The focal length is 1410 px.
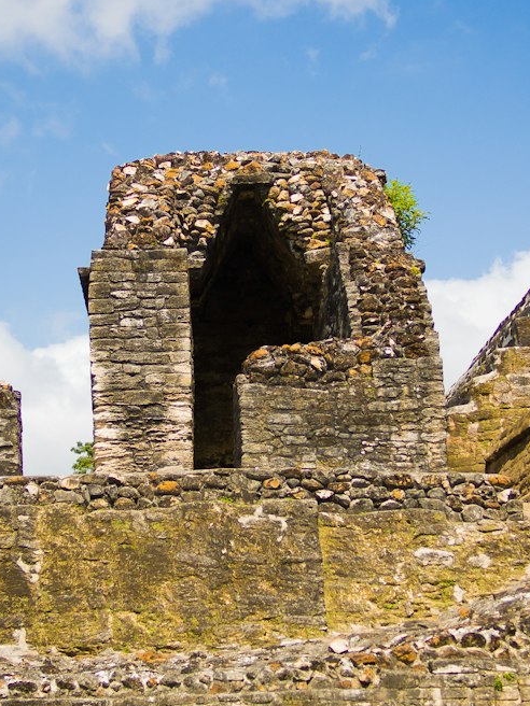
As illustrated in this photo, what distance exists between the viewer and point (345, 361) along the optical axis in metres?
12.4

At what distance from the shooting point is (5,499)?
413 inches

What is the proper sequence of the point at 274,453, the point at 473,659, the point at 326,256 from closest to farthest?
1. the point at 473,659
2. the point at 274,453
3. the point at 326,256

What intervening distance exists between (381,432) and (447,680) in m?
3.28

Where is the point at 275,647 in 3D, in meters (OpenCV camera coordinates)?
(0.07, 2.08, 9.95)

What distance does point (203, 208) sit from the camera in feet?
46.6

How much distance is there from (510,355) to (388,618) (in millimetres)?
6160

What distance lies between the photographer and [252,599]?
33.9 feet

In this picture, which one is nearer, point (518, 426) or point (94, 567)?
point (94, 567)

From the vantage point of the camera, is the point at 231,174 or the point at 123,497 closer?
the point at 123,497

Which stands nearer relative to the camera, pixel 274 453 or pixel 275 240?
pixel 274 453

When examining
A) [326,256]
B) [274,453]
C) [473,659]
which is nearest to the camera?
[473,659]

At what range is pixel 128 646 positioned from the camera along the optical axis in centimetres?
1018

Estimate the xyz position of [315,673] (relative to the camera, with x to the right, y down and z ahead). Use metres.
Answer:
(0.33, 2.14, 9.44)

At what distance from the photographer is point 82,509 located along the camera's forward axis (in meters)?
10.5

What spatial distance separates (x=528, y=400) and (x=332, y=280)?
9.96ft

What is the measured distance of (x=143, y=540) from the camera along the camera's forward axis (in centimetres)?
1043

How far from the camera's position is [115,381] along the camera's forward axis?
42.1 feet

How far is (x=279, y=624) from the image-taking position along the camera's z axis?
10.3 metres

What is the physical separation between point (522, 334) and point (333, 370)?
15.7 feet

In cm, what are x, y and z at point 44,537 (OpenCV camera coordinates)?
(-163, 137, 1040)

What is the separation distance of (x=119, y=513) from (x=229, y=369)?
7.57 meters

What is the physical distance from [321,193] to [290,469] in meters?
4.64
